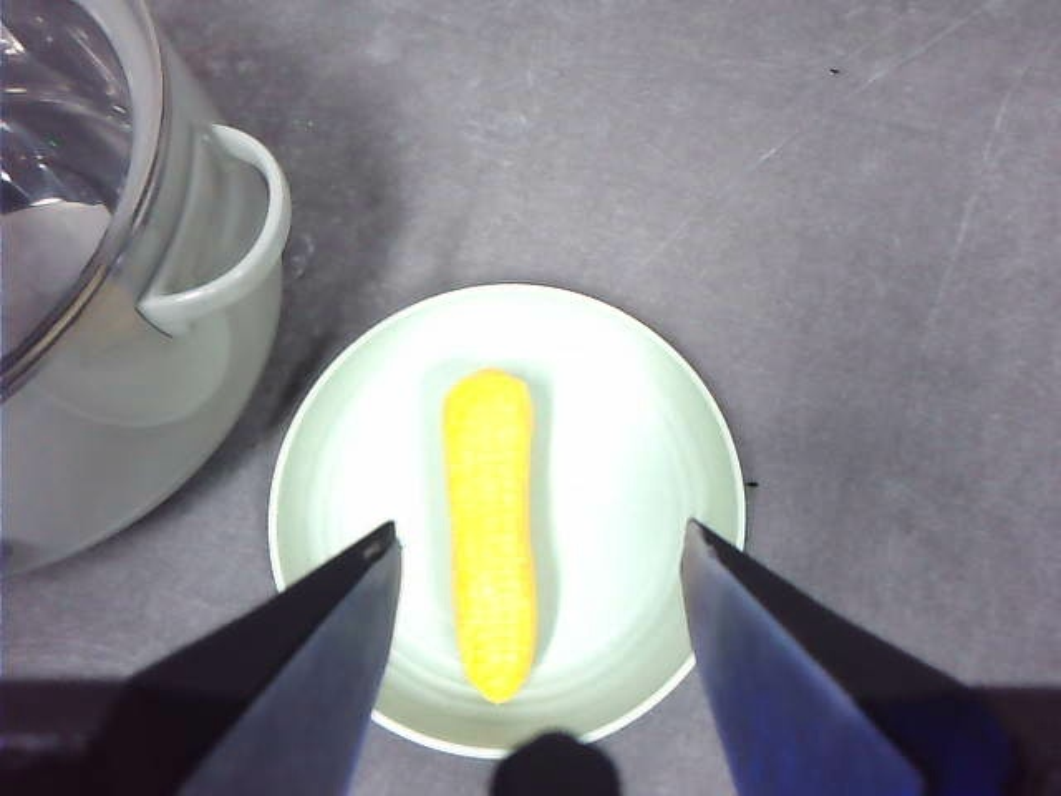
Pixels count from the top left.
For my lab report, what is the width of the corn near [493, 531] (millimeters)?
Approx. 32 mm
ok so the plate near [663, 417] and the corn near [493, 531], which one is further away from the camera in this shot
The plate
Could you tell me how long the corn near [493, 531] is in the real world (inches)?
Approx. 5.3 in
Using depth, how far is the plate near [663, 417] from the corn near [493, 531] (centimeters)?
Approx. 9.9 cm
